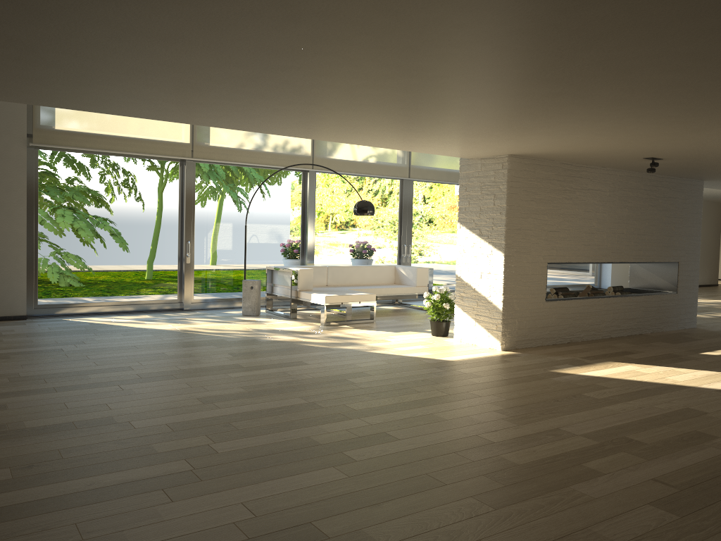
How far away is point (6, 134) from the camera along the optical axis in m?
7.24

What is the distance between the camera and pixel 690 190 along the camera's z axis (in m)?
8.09

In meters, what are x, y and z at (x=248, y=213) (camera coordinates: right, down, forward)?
(-1.63, -0.71, 9.13)

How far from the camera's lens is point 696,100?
3.60 m

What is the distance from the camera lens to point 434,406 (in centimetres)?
414

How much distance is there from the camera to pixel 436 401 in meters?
4.28

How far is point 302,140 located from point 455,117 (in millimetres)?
5366

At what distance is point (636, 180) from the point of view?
7380mm

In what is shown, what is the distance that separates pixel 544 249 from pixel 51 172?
5950 mm

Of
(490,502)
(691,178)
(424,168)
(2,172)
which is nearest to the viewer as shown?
(490,502)

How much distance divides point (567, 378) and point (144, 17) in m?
4.12

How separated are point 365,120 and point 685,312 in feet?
19.1

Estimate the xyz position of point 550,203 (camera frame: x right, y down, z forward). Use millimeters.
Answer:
(1986, -620, 6536)

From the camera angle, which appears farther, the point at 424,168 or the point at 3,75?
the point at 424,168

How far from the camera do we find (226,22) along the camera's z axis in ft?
8.09

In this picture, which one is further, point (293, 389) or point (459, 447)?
point (293, 389)

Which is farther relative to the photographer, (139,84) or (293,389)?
(293,389)

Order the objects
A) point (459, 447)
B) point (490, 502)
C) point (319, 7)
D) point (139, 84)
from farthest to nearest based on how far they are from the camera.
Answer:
point (139, 84), point (459, 447), point (490, 502), point (319, 7)

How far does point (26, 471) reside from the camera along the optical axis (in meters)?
2.87

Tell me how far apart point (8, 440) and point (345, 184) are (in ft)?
23.6

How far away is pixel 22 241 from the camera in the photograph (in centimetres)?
739

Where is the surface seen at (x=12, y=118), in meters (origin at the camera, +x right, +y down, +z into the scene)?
(-4.05, -1.67, 7.26)

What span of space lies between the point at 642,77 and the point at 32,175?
6986 mm
